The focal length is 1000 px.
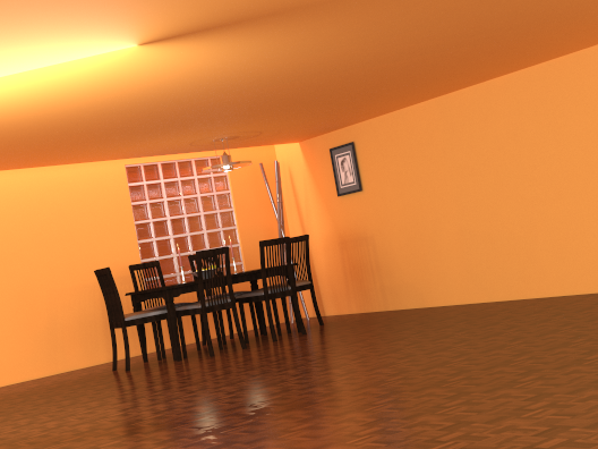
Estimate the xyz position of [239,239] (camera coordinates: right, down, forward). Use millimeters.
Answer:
(-577, 147, 9826)

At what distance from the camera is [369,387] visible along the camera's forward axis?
4.59 m

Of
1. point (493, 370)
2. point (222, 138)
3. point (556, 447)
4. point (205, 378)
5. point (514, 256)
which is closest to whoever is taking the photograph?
point (556, 447)

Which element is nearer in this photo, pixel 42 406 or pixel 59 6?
pixel 59 6

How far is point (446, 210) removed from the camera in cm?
828

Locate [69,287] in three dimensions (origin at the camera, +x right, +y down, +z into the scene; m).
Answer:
(-1.98, 0.54, 8.77)

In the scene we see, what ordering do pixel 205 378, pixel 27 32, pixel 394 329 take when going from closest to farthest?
pixel 27 32, pixel 205 378, pixel 394 329

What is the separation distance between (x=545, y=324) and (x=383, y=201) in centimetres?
331

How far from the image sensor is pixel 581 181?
7.13m

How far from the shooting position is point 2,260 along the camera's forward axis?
8472 mm

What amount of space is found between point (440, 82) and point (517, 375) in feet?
11.9

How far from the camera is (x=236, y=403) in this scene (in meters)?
4.88

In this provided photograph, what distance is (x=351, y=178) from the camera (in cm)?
921

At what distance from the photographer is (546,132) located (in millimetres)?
7324

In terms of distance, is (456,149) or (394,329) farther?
(456,149)

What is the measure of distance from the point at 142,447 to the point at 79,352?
483 cm

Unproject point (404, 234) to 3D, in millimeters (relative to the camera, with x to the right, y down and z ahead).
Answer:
(925, 83, 8740)

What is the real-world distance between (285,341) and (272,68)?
2719mm

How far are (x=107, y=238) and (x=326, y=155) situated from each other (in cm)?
217

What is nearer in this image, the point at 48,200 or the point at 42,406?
the point at 42,406

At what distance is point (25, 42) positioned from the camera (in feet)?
13.8

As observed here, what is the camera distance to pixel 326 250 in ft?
31.8

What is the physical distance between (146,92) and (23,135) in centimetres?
121
